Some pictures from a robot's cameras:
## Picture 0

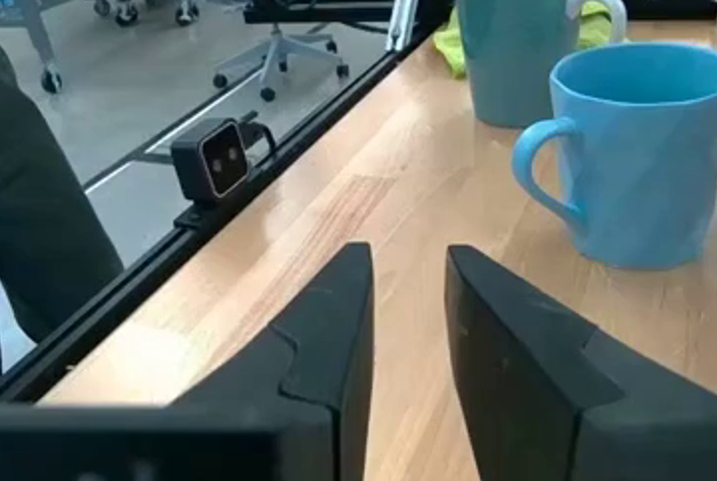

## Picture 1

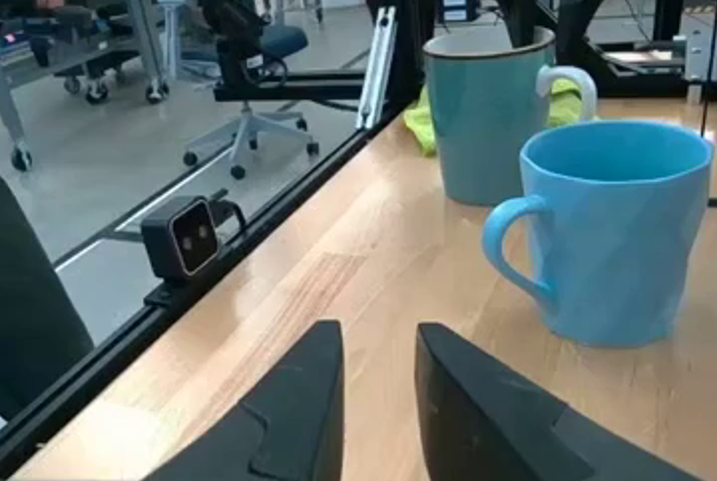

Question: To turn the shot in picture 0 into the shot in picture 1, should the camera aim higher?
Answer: Yes

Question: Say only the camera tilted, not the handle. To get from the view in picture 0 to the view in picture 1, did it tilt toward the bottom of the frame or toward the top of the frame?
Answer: Toward the top of the frame

